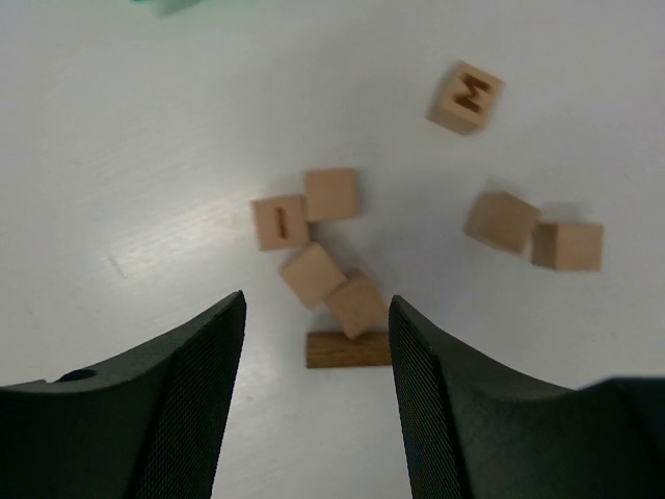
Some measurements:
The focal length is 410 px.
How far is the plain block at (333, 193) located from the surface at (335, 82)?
~3.0 inches.
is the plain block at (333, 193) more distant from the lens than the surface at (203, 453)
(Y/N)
Y.
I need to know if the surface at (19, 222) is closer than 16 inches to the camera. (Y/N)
Y.
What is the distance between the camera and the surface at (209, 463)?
~4.3 inches.
